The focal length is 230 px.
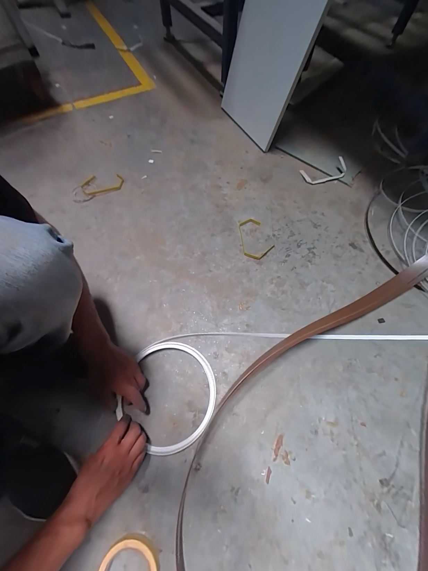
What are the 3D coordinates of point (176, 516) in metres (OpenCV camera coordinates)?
(-0.071, 0.429, 0.420)

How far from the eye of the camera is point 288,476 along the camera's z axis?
44.1 centimetres

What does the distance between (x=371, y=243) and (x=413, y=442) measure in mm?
525

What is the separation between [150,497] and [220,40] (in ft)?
5.49

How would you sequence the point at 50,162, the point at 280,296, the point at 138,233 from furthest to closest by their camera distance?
the point at 50,162 > the point at 138,233 > the point at 280,296

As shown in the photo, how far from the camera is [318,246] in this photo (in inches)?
26.96

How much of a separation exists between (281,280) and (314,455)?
1.307 feet

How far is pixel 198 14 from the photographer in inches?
47.88

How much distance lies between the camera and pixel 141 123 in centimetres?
102.0

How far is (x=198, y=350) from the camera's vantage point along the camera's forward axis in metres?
0.55

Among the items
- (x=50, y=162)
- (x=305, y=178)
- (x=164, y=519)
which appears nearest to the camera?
(x=164, y=519)

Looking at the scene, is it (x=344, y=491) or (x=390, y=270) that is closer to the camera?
(x=344, y=491)

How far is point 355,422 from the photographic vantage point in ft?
1.58

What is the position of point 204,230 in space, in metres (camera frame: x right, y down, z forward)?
(-0.029, -0.174, 0.717)

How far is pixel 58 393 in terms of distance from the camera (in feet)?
1.56

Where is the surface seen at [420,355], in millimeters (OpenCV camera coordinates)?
(497, 167, 544)

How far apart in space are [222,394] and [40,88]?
1.51 metres

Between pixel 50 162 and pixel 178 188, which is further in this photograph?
pixel 50 162

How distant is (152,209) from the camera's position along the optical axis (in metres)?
0.77

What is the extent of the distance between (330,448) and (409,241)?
62.4 centimetres

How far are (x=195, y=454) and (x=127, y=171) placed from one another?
3.026 ft

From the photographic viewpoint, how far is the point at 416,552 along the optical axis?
0.40 m

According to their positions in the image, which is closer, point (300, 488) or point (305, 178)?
point (300, 488)
